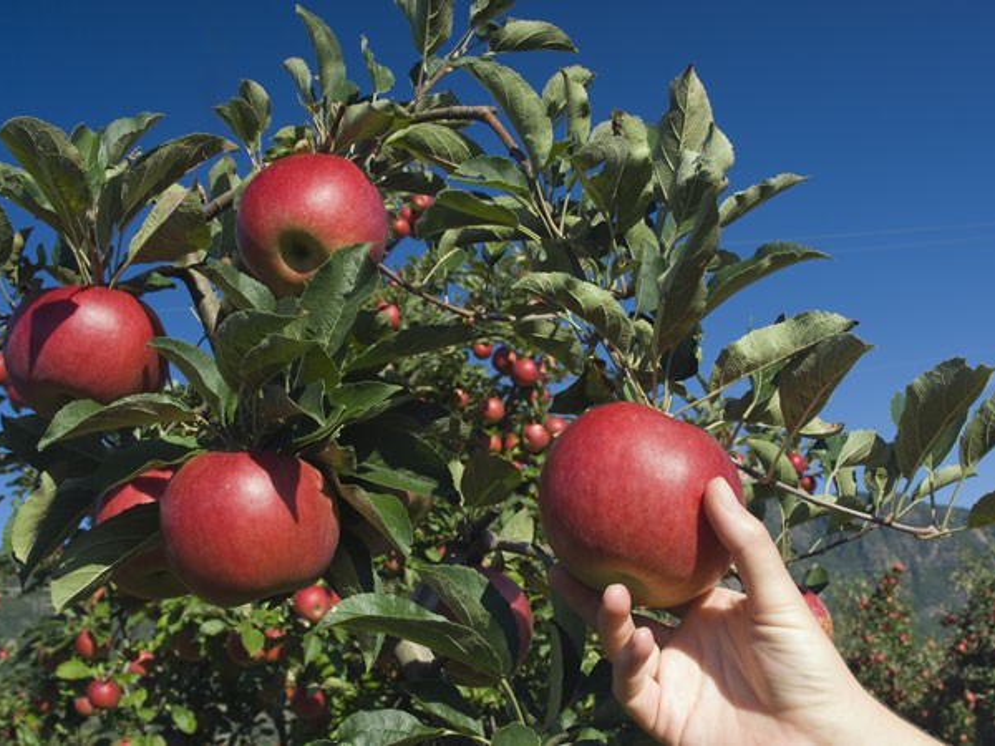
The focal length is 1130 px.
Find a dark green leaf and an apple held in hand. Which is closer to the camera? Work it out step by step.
Dark green leaf: at (115, 415), depth ≈ 49.9 cm
Apple held in hand: at (635, 503), depth ≈ 43.6 cm
Comparison: 43.6 < 49.9
Answer: apple held in hand
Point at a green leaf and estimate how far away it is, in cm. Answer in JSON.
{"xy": [413, 627], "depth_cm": 48.5}
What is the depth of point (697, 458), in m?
0.450
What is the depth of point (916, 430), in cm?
52.1
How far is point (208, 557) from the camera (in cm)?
49.8
